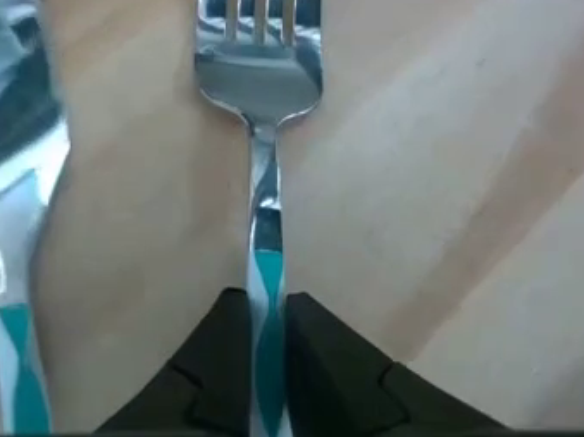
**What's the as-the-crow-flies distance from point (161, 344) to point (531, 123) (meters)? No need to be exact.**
Around 0.10 m.

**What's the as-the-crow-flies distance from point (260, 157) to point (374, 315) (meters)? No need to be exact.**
Around 0.04 m.

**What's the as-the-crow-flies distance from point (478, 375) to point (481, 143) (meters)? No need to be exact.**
Around 0.05 m.

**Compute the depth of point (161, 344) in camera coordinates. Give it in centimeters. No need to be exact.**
Approximately 10 cm.

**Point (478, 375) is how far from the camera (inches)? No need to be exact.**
Its depth is about 4 in.

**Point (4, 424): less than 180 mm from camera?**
yes

